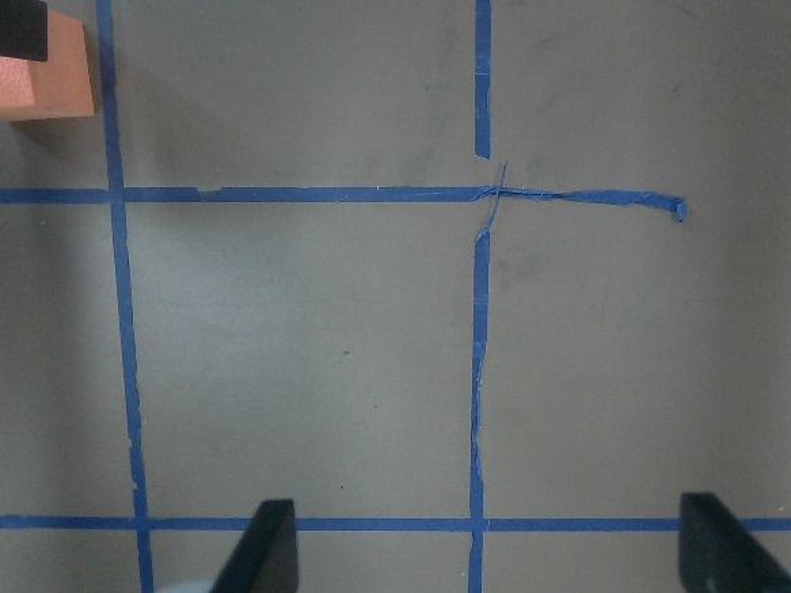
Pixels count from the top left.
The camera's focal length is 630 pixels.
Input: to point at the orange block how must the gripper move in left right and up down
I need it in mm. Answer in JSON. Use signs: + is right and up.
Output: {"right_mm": -239, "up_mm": 147}
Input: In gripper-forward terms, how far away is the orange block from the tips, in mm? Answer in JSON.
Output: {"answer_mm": 226}
